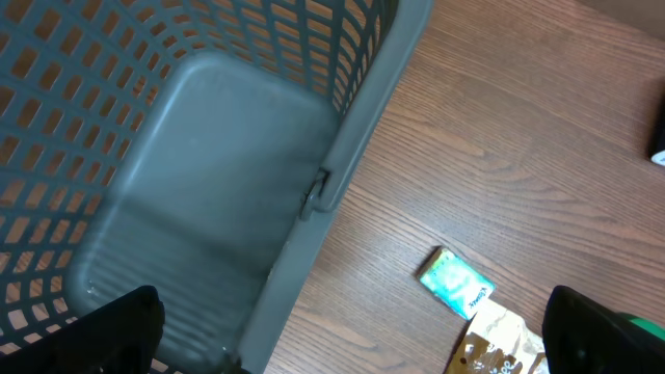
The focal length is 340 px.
1. How far would I have to move to get from point (169, 82) to the floor @ (436, 156) in a straight line (mm)?
356 mm.
2. How far off is point (282, 356) from point (131, 269) (mm)?
214 mm.
3. How far does point (169, 82) lie from the point of view of this shot (mm)?
427 mm.
4. Please tell me the depth of the floor @ (436, 156) as seen from the camera. (in mm)
442 mm.
